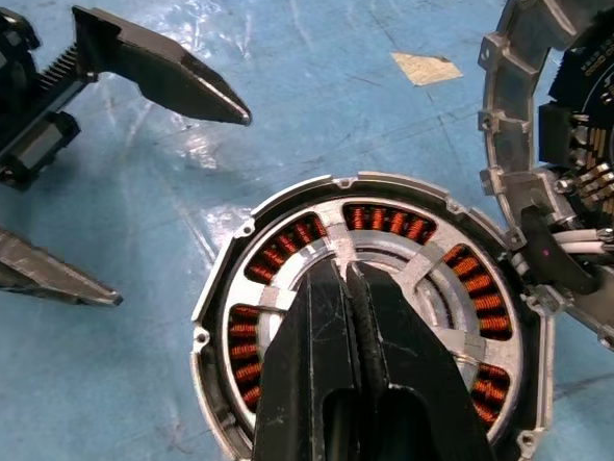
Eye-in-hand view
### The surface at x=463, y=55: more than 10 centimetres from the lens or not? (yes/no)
yes

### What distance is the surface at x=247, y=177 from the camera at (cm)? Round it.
17 centimetres

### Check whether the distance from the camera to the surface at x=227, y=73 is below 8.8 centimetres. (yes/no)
no

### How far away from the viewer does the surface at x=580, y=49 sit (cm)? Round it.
9 centimetres

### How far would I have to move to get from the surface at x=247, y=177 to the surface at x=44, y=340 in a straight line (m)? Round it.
0.10 metres

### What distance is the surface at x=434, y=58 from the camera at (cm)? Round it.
20 centimetres

